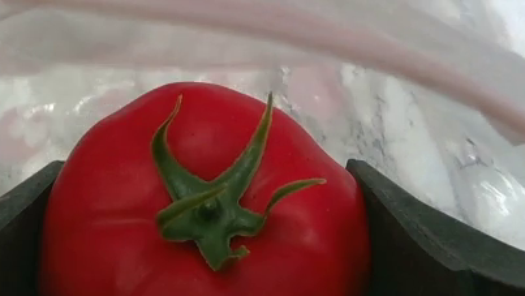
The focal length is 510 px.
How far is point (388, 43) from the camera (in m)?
0.283
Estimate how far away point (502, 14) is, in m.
0.289
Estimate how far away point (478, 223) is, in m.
0.261
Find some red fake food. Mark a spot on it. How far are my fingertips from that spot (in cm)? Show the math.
Where the fingertips would meet: at (213, 174), depth ≈ 14.9 cm
Red fake food: at (206, 267), depth ≈ 9.2 cm
Ahead = object depth - fingertip depth = 9.2 - 14.9 = -5.7 cm
Right of the fingertips ≈ 0.1 cm
Down from the fingertips ≈ 0.9 cm
Distance = sqrt(ahead^2 + right^2 + down^2) = sqrt((-5.7)^2 + 0.1^2 + 0.9^2) = 5.8 cm
